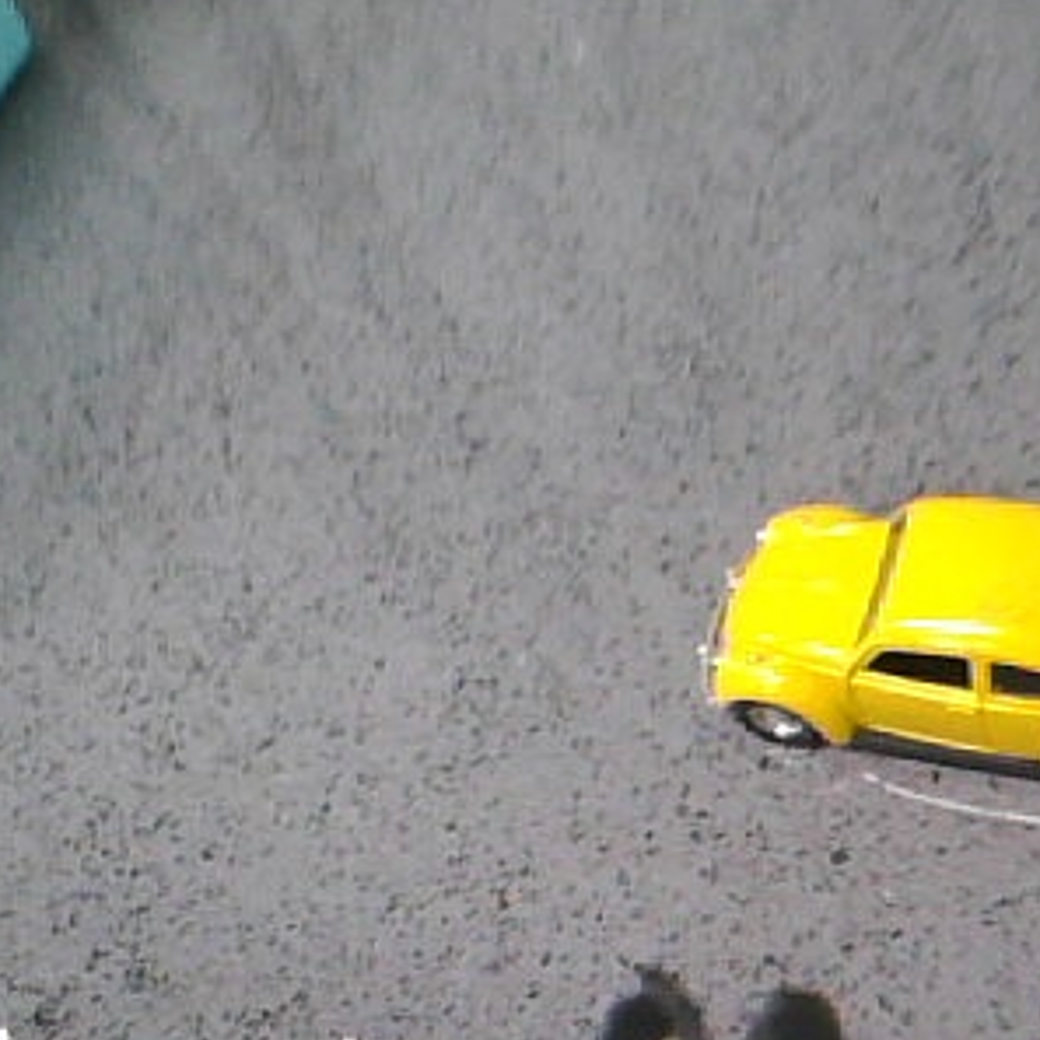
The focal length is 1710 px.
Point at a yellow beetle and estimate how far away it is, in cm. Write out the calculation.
Pixel: (975, 628)
Edges: (979, 759), (1022, 503)
Apparent span = √((1022 − 979)² + (759 − 503)²) = 260 px
True span ≈ 5.0 cm
Distance from the camera = focal length × true span ÷ apparent span = 1710 × 5.0 ÷ 260 = 32.9 cm
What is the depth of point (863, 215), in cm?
42.7
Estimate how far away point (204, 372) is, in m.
0.455
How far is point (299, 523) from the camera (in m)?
0.418
